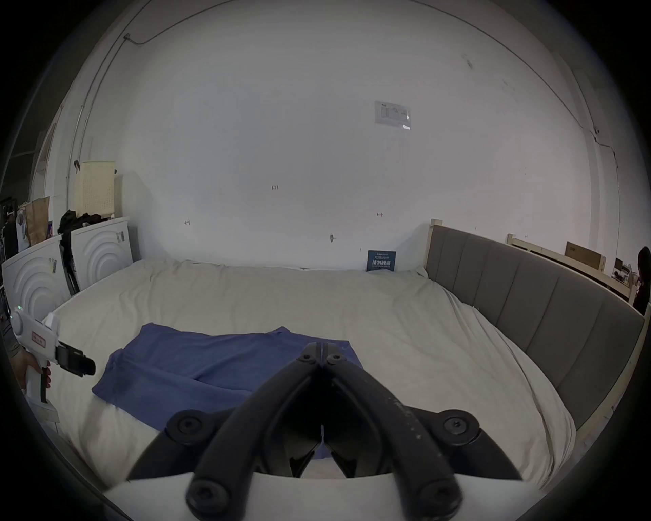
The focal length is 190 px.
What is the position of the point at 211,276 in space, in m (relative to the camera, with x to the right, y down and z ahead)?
(-0.594, 0.079, 0.887)

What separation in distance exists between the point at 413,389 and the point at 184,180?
61.73 inches

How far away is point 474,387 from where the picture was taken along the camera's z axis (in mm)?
294

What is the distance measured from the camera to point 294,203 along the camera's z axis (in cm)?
105.8

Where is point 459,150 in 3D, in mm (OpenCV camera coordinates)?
(891, -732, 935)

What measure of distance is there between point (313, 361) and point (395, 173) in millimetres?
1152

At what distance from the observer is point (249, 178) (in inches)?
39.90

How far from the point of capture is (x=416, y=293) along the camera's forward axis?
2.568ft

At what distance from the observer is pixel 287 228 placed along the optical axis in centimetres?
109.7

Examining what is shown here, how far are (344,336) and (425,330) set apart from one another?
0.259 m

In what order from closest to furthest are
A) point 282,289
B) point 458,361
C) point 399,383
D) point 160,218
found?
point 399,383 → point 458,361 → point 282,289 → point 160,218

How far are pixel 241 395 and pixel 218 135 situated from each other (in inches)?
52.44

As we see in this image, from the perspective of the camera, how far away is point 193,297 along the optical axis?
0.659 meters

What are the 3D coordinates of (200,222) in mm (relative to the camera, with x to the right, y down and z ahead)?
(-829, -256, 1083)

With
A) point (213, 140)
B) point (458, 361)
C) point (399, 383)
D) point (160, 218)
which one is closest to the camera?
point (399, 383)

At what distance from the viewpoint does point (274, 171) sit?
1005mm

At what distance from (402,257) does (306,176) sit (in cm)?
75.6

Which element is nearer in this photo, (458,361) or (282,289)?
(458,361)

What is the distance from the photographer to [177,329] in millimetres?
456

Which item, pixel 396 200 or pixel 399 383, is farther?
pixel 396 200

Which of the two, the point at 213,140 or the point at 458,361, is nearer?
the point at 458,361

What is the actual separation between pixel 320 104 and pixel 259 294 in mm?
1088

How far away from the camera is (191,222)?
3.549 feet
